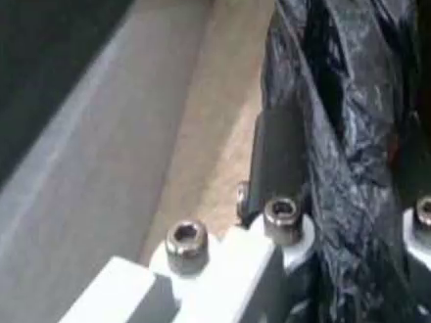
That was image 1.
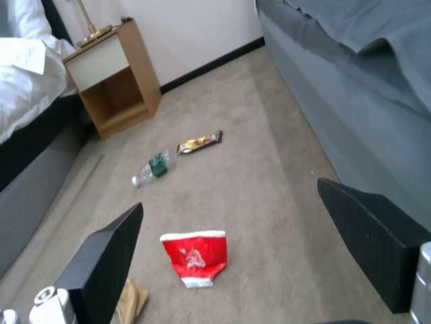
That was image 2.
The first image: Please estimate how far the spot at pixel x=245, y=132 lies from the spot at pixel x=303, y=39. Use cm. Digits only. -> 54.7
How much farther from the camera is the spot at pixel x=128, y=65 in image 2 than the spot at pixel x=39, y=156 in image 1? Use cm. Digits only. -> 83.1
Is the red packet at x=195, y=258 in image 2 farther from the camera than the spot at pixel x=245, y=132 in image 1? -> No
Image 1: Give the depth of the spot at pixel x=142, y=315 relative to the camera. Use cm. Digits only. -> 8.6
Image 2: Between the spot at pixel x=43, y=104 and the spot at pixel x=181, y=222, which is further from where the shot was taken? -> spot at pixel x=43, y=104
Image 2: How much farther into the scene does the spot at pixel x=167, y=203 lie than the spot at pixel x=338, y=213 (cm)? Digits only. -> 65.2
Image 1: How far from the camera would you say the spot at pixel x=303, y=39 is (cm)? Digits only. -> 11.1
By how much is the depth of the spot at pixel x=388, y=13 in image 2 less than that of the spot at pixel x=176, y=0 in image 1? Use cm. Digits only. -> 41.3
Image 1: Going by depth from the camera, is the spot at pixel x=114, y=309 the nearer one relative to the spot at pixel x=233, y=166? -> Yes
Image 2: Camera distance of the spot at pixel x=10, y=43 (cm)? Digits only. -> 104.2
